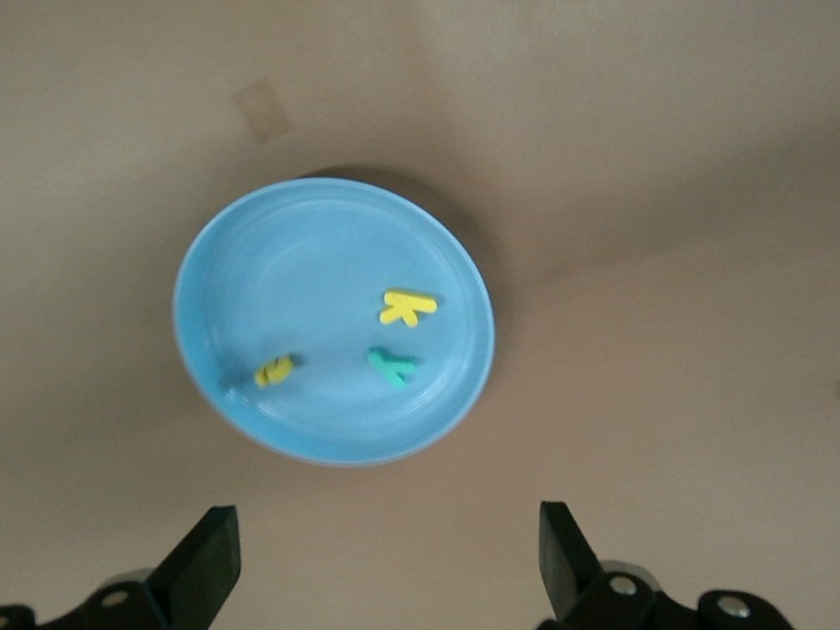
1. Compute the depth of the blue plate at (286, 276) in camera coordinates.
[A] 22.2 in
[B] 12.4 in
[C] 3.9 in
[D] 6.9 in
[B] 12.4 in
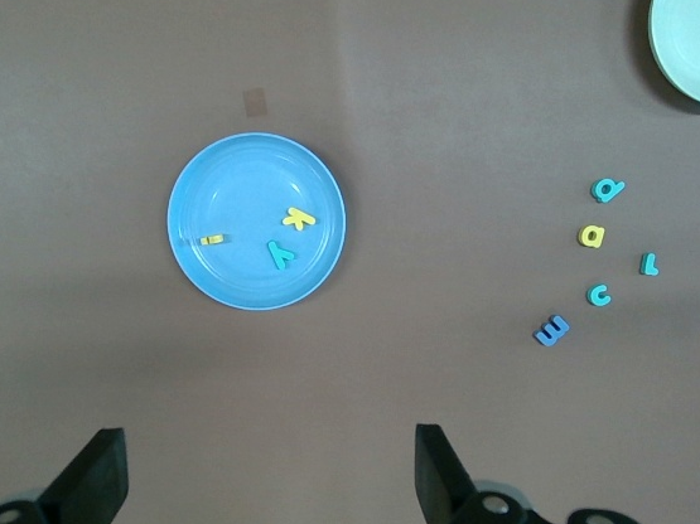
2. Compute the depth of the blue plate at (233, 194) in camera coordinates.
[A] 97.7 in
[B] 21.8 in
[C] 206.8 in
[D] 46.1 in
[B] 21.8 in
